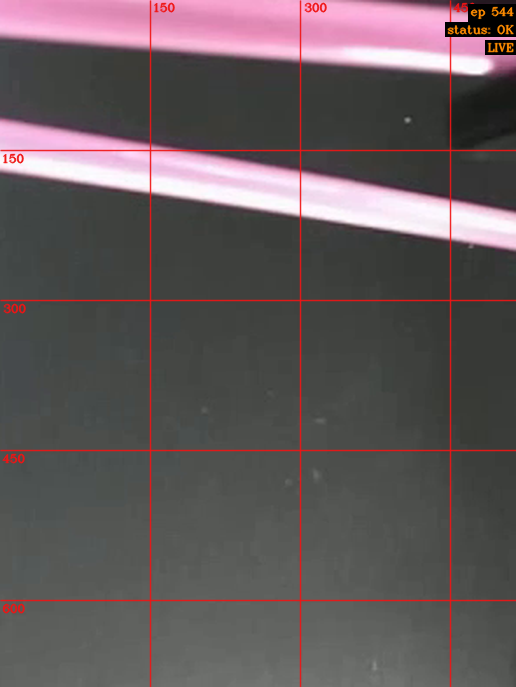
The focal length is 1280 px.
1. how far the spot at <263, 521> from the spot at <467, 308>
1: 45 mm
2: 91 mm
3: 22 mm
2: 91 mm
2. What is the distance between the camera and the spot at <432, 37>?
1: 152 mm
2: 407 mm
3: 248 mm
1: 152 mm
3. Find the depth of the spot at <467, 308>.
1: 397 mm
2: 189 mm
1: 397 mm
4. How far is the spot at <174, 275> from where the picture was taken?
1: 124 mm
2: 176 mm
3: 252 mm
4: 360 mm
4: 360 mm
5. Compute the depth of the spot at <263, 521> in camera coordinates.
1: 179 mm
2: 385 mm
2: 385 mm
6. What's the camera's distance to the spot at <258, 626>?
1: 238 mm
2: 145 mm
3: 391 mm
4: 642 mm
3: 391 mm
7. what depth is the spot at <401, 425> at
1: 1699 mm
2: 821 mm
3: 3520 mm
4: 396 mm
4: 396 mm
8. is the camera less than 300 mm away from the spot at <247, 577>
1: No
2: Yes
1: No
